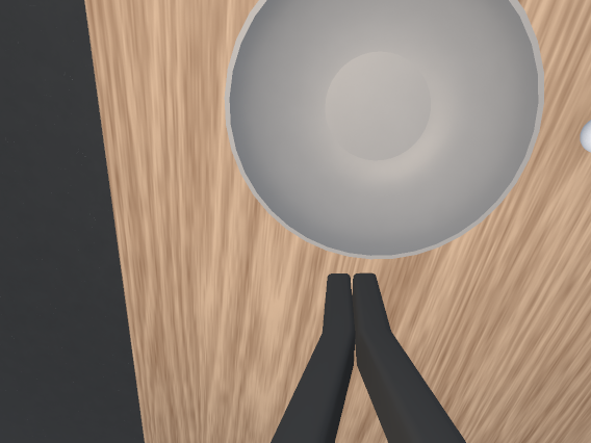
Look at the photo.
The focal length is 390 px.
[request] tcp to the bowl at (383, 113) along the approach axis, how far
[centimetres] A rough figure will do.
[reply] Estimated 15 cm.
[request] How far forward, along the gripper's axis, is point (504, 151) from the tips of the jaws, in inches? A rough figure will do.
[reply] Something like 4 in.
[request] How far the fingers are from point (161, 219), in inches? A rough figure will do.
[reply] Approximately 9 in.
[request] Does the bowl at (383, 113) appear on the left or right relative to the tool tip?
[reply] I'm going with right.
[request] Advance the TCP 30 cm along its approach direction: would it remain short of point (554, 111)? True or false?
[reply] false
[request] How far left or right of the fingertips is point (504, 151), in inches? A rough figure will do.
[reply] 4 in to the right.
